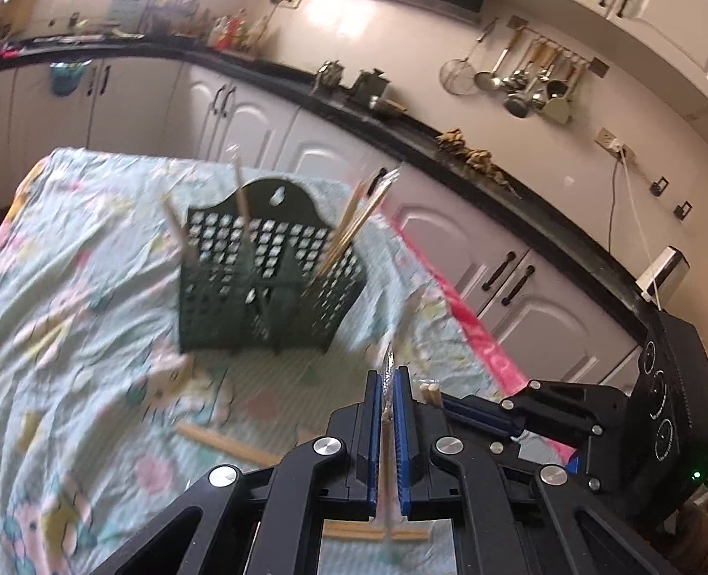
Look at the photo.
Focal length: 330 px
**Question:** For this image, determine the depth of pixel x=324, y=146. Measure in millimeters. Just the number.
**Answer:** 917

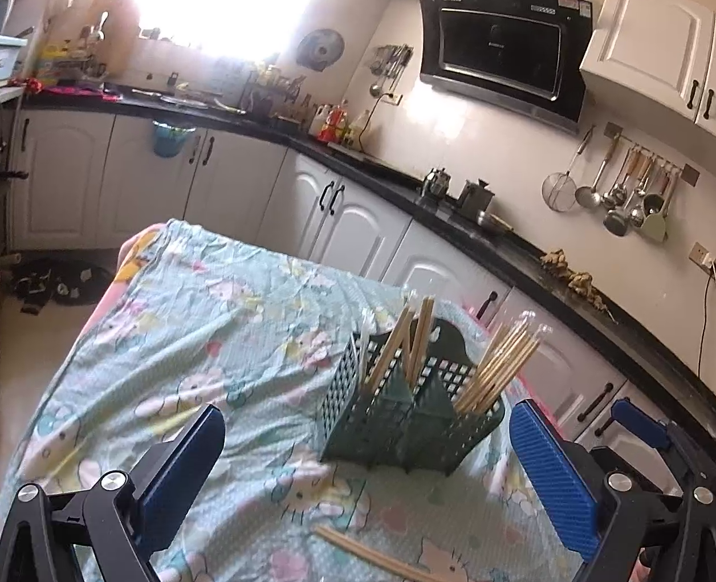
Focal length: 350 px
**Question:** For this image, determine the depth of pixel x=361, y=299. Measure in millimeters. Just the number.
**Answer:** 689

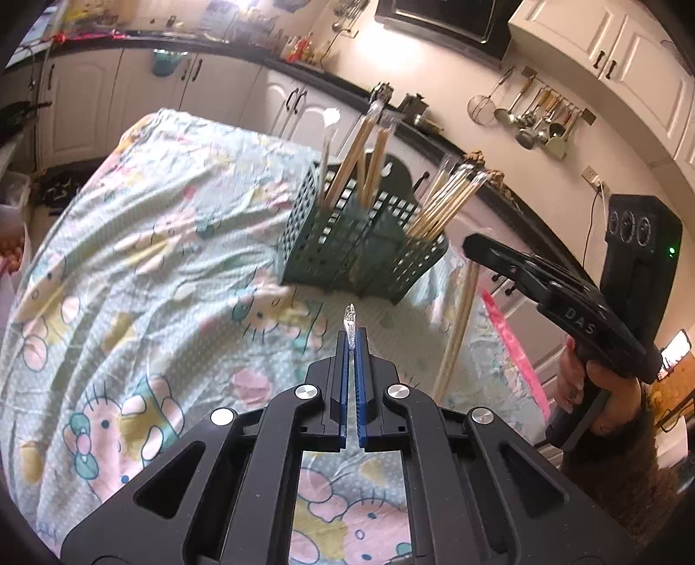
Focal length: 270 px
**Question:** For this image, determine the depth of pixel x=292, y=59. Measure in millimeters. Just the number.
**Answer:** 1313

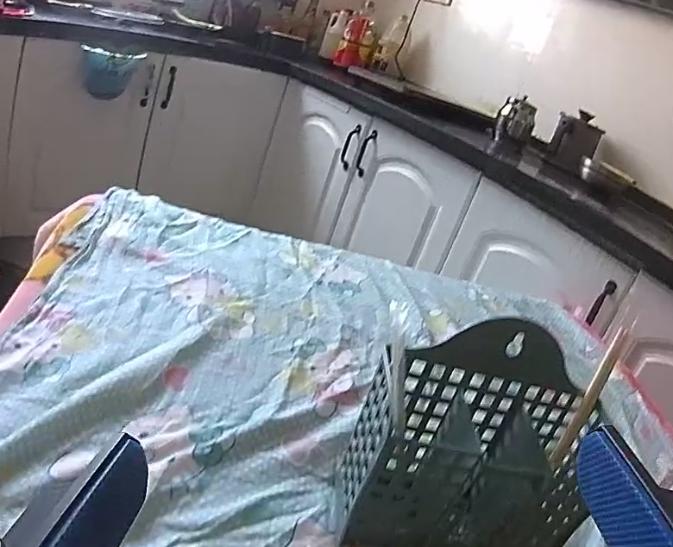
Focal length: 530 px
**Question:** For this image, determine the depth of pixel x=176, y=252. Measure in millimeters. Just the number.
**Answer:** 606

